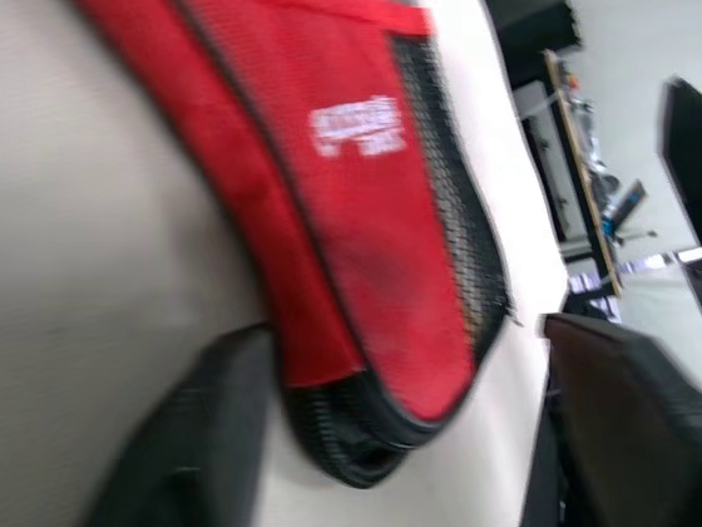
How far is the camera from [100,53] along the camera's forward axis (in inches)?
3.82

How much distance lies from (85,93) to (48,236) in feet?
0.097

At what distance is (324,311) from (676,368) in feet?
0.218

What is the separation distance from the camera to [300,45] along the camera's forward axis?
12.8 cm

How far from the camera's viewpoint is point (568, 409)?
93 mm

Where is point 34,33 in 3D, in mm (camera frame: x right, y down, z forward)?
(-55, -40, 87)

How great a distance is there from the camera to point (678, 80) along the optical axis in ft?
0.610

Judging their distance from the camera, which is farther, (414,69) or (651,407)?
(414,69)

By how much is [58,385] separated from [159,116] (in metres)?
0.058

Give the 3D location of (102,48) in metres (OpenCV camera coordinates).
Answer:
(-0.049, -0.042, 0.098)

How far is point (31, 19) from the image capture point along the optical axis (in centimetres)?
8.7

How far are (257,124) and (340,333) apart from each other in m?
0.049

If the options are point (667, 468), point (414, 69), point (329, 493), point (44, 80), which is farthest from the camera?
point (414, 69)

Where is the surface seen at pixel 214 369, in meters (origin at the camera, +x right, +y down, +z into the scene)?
(-0.022, 0.017, 0.080)

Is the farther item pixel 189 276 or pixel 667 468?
pixel 189 276

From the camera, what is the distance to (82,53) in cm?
9.4

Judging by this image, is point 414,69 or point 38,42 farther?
point 414,69

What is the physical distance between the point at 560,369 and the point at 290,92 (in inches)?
3.45

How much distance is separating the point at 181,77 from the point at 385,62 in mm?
92

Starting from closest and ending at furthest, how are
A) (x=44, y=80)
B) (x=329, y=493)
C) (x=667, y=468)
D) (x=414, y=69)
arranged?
(x=667, y=468) → (x=44, y=80) → (x=329, y=493) → (x=414, y=69)

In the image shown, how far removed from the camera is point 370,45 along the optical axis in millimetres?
167

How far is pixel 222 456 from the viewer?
69 millimetres

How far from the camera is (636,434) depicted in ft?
0.229
